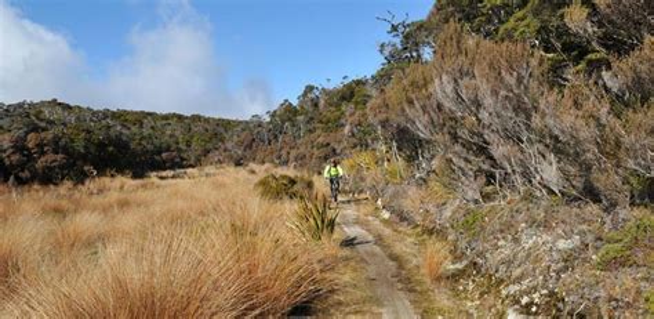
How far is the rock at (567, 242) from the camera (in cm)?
568.8
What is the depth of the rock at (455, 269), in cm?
679.7
